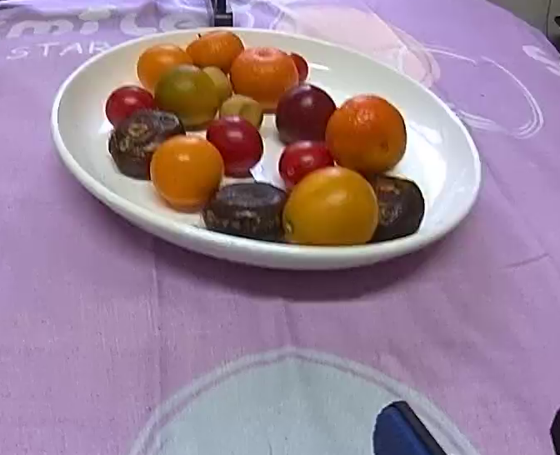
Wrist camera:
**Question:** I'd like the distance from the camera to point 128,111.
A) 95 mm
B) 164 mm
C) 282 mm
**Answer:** C)

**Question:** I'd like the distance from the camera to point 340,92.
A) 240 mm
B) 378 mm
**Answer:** B)

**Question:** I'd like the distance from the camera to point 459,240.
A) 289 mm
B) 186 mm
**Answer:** A)

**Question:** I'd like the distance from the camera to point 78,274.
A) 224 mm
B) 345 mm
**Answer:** A)

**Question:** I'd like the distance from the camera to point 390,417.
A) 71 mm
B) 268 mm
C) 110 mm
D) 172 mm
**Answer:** C)

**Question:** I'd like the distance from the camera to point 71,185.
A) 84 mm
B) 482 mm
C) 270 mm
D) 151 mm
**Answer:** C)

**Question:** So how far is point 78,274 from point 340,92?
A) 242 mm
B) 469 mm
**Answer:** A)

